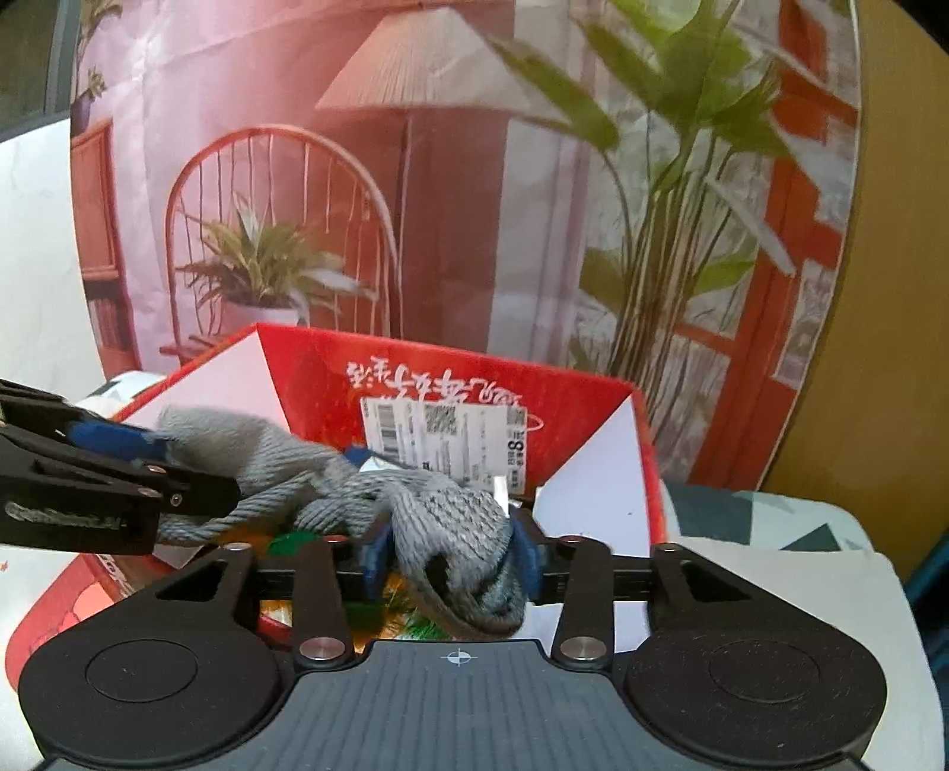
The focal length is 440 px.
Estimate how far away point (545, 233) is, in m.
0.441
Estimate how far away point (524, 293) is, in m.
0.481
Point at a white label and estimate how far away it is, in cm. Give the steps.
Location: (473, 443)
Opposite edges: (366, 440), (526, 450)
Size in pixels = sqrt((526 - 366)^2 + (450 - 440)^2) = 160 px
Physical size ≈ 13.3 cm
Distance from the camera = focal length * physical size / size in pixels = 440 * 13.3 / 160 = 36.6 cm
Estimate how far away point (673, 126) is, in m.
0.339
